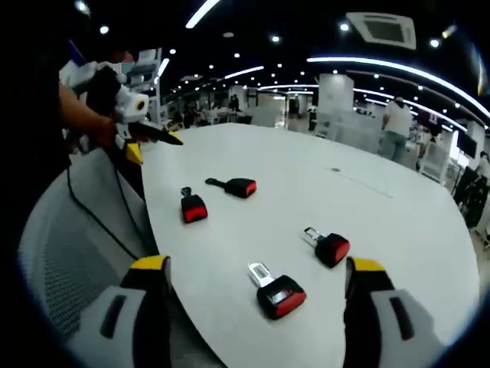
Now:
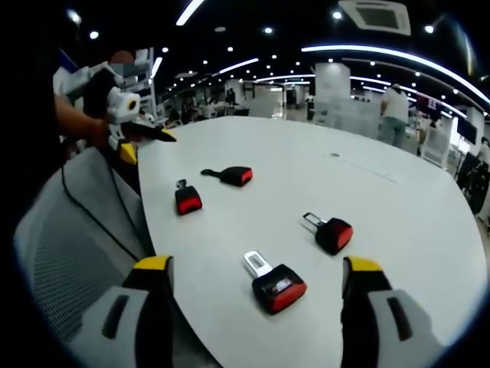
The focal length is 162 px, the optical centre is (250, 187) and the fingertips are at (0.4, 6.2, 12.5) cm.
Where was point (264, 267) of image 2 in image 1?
[268, 277]
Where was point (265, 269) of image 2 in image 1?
[268, 279]
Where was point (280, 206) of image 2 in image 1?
[282, 219]
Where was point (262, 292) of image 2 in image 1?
[266, 300]
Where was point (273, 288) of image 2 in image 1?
[276, 296]
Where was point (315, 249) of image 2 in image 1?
[315, 262]
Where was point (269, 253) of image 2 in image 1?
[271, 264]
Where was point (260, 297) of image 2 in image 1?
[264, 305]
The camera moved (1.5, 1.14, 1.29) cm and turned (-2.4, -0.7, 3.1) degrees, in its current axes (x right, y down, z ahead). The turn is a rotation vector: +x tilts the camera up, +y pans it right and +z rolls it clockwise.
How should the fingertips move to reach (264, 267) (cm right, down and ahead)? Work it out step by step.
In image 1: (268, 277)
Lens distortion: too large to triangulate
Estimated depth ≈ 18.7 cm
Right of the camera ≈ 1.8 cm
Down from the camera ≈ 10.2 cm
Offset = (right, down, depth) - fingertips = (1.8, 10.2, 18.7) - (0.4, 6.2, 12.5) = (1.4, 4.0, 6.2) cm
If I closed now, would that point be between the fingertips? no
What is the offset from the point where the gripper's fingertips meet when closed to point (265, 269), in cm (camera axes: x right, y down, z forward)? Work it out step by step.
In image 1: (268, 279)
Lens distortion: too large to triangulate
Estimated depth ≈ 18.4 cm
Right of the camera ≈ 1.9 cm
Down from the camera ≈ 10.4 cm
Offset = (right, down, depth) - fingertips = (1.9, 10.4, 18.4) - (0.4, 6.2, 12.5) = (1.5, 4.2, 5.9) cm
If I closed now, would that point be between the fingertips? no
